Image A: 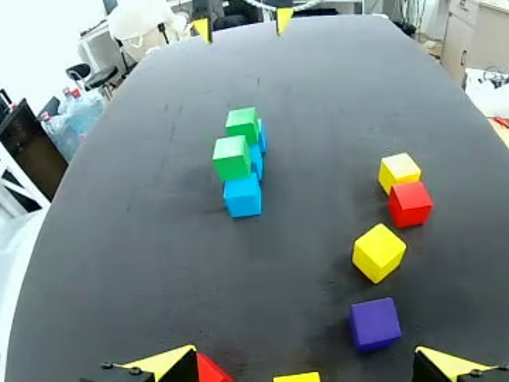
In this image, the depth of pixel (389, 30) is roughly 60.7 cm.
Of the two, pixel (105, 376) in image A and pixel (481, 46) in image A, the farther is pixel (481, 46) in image A.
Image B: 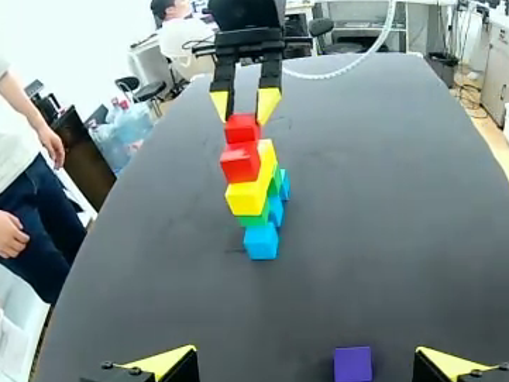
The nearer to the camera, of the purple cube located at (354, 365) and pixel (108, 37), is the purple cube located at (354, 365).
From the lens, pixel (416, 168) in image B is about 37.9 cm away.
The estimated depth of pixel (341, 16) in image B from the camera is 244.1 cm.
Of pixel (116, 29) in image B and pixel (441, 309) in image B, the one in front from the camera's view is pixel (441, 309) in image B.
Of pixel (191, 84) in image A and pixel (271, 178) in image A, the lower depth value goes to pixel (271, 178) in image A.
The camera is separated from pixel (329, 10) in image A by 253.7 cm.
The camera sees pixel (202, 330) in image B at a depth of 28.7 cm.
